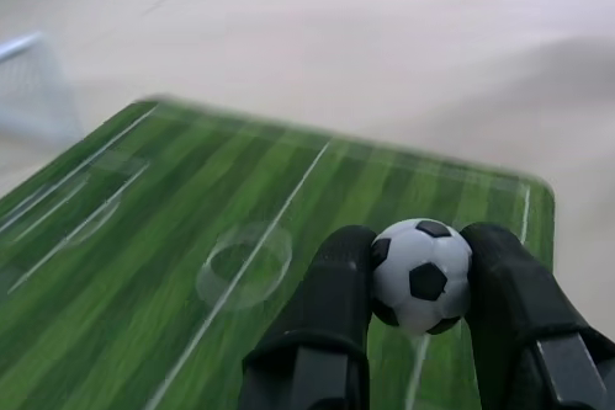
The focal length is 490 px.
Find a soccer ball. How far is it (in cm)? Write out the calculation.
Location: (422, 255)
Opposite edges: (420, 219), (420, 334)
Apparent size = 334 − 219 = 115 px
Actual size ≈ 2.2 cm
Distance = focal length × actual size ÷ apparent size = 490 × 2.2 ÷ 115 = 9.4 cm
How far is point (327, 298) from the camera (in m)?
0.070
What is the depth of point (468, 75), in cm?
33.5
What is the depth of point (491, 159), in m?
0.262
